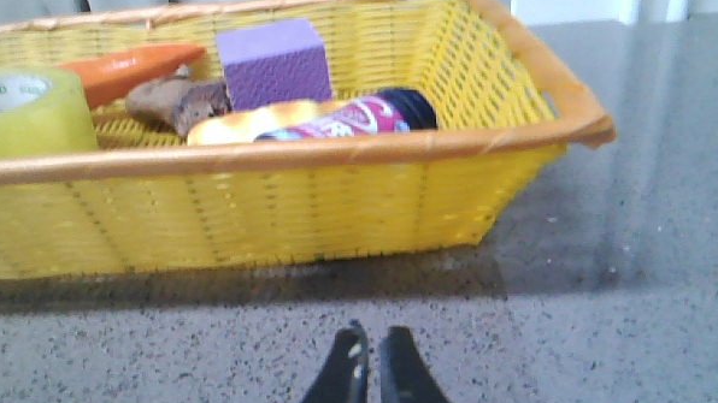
Euclidean distance, fingertips → the yellow basket located at <157, 205>?
(A) 8.2 inches
(B) 5.0 inches
(B)
Are my finger tips less than 25 inches off from the tape located at <33, 111>?
(A) Yes
(B) No
(A)
